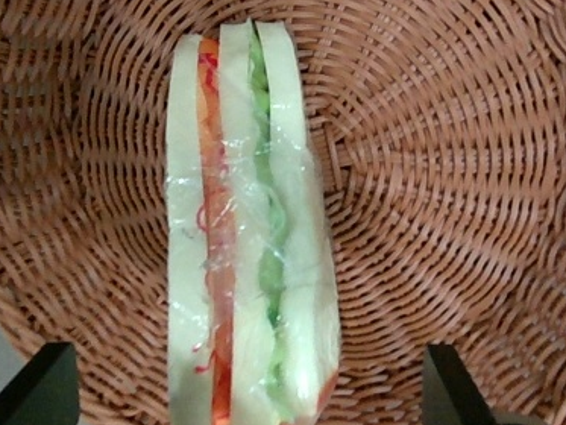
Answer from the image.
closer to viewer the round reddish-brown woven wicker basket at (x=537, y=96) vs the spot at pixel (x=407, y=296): the round reddish-brown woven wicker basket at (x=537, y=96)
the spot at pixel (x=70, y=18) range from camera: 245 mm
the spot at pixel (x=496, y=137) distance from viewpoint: 237 mm
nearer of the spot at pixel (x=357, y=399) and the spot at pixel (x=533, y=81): the spot at pixel (x=533, y=81)
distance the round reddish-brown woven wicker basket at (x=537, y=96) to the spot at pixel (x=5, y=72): 217 mm
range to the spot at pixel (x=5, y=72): 240 mm
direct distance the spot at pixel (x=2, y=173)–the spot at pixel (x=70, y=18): 72 mm
